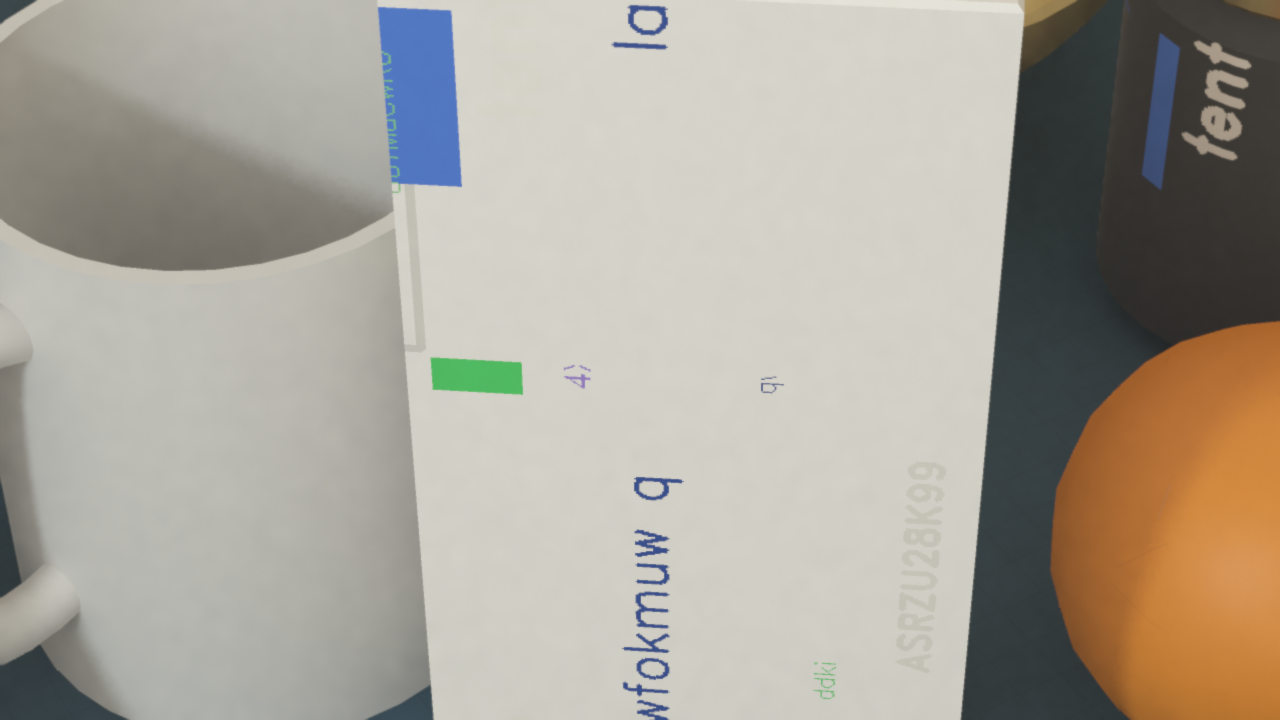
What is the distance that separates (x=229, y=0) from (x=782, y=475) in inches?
6.24

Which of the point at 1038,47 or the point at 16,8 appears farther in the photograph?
the point at 16,8

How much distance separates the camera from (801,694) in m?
0.435

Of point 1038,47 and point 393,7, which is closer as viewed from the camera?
point 393,7

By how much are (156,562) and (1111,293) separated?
19.9cm

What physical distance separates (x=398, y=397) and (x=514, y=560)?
2.57 inches

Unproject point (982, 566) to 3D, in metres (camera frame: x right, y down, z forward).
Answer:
(0.060, 0.036, 0.546)

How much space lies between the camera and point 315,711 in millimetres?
515

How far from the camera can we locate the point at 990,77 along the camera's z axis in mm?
362

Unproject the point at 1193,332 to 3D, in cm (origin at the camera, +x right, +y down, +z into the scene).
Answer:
(10.2, -0.5, 57.5)

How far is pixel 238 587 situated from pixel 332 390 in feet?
0.137

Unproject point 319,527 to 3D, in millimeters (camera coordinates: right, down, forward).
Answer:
(-50, 26, 488)

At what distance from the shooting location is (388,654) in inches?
20.24

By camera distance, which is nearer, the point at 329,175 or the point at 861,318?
the point at 861,318

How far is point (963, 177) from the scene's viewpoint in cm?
37.2

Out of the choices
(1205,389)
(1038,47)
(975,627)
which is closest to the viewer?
(1205,389)

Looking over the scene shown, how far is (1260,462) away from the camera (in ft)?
1.542

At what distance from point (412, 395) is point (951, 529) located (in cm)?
7.3

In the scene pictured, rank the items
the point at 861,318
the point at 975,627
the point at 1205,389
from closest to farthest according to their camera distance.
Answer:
1. the point at 861,318
2. the point at 1205,389
3. the point at 975,627

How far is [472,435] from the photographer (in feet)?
1.338

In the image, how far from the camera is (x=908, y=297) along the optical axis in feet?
1.263

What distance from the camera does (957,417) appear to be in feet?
1.305

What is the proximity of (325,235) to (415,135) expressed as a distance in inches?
6.92
